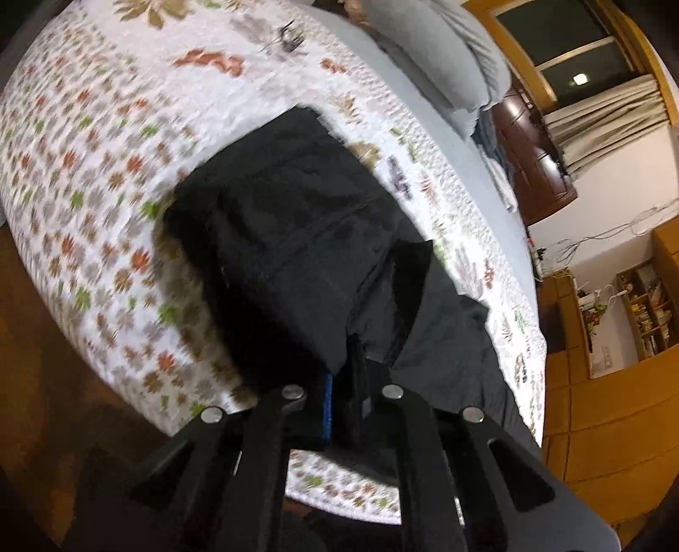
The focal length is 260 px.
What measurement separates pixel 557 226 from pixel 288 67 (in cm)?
248.6

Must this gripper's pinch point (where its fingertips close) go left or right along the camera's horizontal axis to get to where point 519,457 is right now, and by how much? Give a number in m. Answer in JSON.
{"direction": "right", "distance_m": 0.044}

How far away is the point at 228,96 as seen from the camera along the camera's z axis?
0.579 feet

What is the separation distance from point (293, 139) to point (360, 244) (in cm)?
8.8

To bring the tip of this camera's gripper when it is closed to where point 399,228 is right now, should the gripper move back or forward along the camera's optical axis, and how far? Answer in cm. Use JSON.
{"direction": "forward", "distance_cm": 7.6}

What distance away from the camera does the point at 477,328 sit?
29.5 cm

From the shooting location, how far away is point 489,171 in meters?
1.173

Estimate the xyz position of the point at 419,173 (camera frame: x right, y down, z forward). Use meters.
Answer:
(0.157, -0.213, 0.480)

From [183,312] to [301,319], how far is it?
3.14 inches

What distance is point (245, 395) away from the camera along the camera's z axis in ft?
0.474

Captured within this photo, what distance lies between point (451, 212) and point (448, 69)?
0.723 m

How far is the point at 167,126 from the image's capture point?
13.1cm

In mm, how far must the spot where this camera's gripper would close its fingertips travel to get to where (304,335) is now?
34

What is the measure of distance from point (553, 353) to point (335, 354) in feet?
7.694

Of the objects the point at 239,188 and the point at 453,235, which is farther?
the point at 453,235

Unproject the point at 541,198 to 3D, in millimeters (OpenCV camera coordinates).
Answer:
(1596, -644, 1555)

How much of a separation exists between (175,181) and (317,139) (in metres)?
0.106

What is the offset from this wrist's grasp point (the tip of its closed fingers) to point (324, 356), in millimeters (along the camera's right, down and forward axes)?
(-7, -4, -29)

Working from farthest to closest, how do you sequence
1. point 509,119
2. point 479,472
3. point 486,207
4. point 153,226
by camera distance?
point 509,119 → point 486,207 → point 153,226 → point 479,472

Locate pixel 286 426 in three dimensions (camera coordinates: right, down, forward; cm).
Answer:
(-1.5, 4.0, 6.2)

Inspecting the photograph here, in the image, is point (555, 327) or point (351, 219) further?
point (555, 327)

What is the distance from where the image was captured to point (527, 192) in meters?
1.576

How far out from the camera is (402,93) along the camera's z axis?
663 mm

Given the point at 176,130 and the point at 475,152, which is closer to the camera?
the point at 176,130

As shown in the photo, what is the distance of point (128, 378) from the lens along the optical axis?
0.104 metres

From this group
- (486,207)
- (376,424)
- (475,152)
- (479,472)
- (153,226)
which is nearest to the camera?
(479,472)

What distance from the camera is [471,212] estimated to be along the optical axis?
67.1cm
